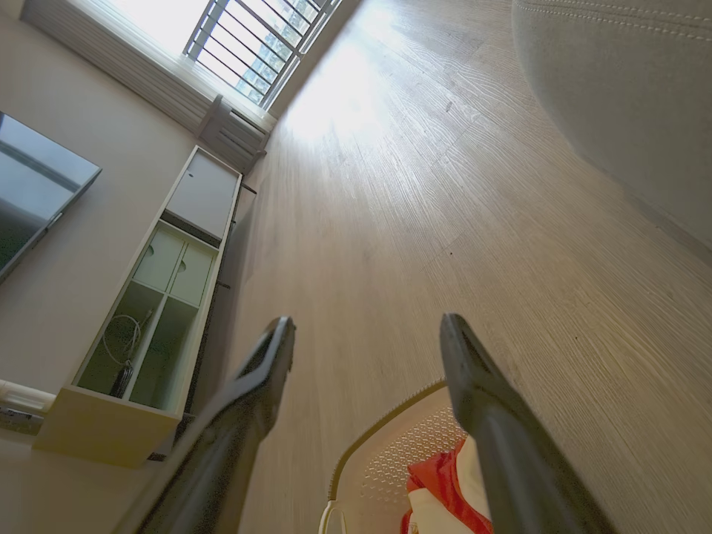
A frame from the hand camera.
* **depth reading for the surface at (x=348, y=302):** 1.0 m
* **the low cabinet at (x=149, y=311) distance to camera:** 1.5 m
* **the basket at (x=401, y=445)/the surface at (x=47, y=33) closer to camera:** The basket at (x=401, y=445)
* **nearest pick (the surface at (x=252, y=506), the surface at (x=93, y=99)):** The surface at (x=252, y=506)
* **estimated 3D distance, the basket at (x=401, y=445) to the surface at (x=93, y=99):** 3.5 m
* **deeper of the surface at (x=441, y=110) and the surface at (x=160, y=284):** The surface at (x=160, y=284)
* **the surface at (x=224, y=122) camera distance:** 3.2 m
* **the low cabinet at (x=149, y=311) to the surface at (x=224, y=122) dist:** 2.2 m
